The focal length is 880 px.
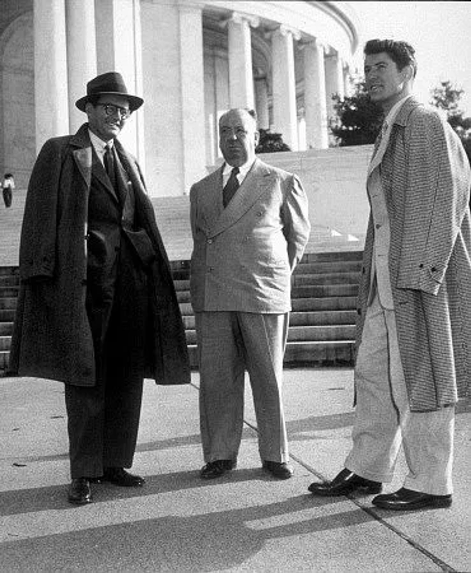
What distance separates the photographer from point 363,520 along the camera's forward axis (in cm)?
412

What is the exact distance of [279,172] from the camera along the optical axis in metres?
5.55

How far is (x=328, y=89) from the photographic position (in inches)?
2089

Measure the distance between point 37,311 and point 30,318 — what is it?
59 millimetres

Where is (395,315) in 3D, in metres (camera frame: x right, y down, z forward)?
(0.79, 0.14, 4.35)

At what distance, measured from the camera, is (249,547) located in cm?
374

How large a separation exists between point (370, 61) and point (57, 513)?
112 inches

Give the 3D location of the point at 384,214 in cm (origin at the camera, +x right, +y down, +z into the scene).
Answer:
(79, -38, 462)

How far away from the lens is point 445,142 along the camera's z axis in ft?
14.3

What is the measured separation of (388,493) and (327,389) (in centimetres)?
408

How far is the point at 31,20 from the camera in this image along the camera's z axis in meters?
39.0

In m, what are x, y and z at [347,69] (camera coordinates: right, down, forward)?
(7.13, -13.79, 55.84)

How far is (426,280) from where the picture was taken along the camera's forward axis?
4.22 m

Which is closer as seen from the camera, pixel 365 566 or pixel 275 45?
pixel 365 566

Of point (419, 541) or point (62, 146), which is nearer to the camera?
point (419, 541)

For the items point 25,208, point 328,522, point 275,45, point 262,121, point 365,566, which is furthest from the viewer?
point 262,121

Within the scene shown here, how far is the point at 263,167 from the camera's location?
554 cm

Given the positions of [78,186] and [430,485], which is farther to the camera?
[78,186]

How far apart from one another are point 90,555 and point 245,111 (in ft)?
9.43

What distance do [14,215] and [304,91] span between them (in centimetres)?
3165

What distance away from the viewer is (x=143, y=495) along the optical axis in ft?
15.6

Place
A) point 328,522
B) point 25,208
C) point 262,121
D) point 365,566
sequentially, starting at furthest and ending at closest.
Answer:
point 262,121, point 25,208, point 328,522, point 365,566

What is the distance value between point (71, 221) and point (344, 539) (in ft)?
7.65
